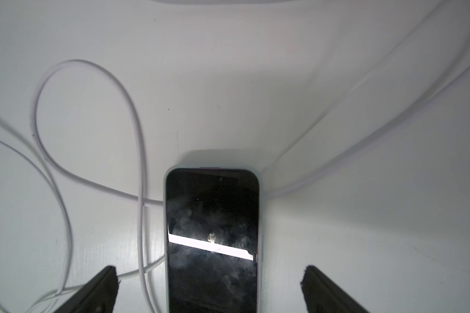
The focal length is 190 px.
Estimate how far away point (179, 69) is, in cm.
15.6
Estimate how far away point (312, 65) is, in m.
0.138
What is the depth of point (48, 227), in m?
0.187
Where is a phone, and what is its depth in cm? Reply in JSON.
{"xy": [212, 198], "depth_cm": 14.1}
